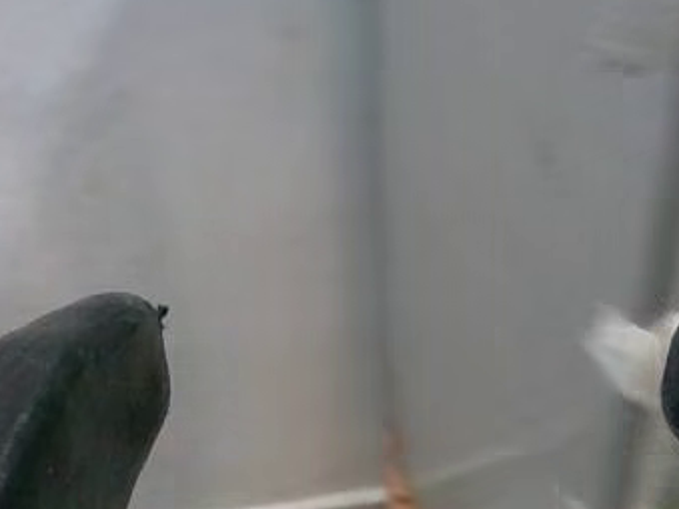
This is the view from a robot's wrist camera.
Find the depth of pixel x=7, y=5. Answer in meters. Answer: The camera is separated from pixel x=7, y=5 by 0.660 meters.
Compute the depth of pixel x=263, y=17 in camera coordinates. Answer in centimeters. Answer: Measured from the camera, pixel x=263, y=17 is 69.3 centimeters away.
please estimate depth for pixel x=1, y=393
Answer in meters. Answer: The z-distance from the camera to pixel x=1, y=393 is 0.070 meters.
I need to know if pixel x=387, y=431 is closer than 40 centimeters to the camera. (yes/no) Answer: no
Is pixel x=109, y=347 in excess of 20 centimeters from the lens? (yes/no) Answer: no
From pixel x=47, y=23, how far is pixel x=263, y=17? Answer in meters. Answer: Pixel x=47, y=23 and pixel x=263, y=17 sit about 0.173 meters from each other.
